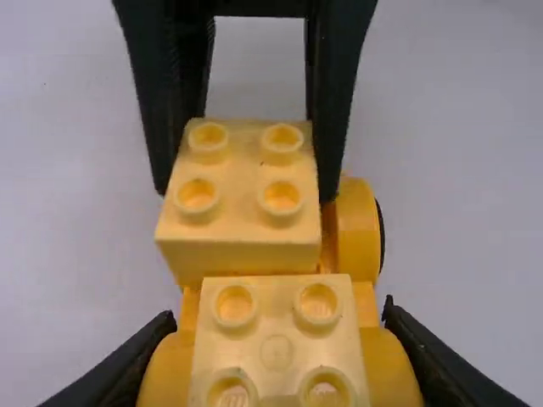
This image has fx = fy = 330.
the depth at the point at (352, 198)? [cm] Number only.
8.9
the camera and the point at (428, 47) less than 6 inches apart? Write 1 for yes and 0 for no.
0
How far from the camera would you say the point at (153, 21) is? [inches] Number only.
2.6
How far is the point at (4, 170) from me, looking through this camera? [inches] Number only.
5.9
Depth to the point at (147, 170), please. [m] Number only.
0.147
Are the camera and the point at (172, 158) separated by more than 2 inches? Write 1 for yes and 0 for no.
1
